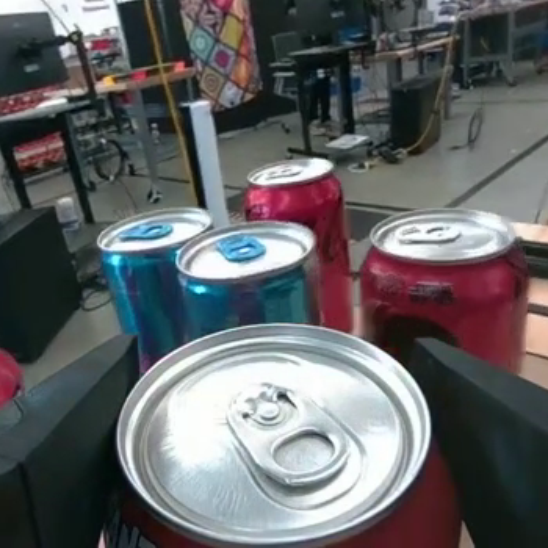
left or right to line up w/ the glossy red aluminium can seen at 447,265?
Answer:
right
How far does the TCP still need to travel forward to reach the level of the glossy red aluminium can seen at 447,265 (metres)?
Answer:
I'd say 0.075 m.
